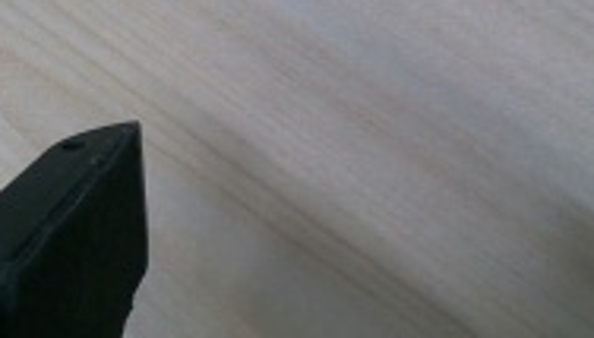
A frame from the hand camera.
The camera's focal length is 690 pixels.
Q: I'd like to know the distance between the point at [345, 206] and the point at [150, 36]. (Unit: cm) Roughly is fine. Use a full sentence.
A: The point at [345, 206] and the point at [150, 36] are 5 cm apart.
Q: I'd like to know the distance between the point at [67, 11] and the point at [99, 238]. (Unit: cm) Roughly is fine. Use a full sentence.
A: The point at [67, 11] and the point at [99, 238] are 7 cm apart.
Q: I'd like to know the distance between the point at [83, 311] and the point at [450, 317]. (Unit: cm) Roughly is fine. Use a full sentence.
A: The point at [83, 311] and the point at [450, 317] are 6 cm apart.
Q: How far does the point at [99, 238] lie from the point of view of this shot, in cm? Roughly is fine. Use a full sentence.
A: In this image, the depth of the point at [99, 238] is roughly 8 cm.
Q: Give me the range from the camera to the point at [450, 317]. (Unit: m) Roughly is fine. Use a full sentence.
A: Measured from the camera, the point at [450, 317] is 0.12 m away.
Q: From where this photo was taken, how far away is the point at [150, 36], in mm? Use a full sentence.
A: From where the picture was taken, the point at [150, 36] is about 131 mm away.
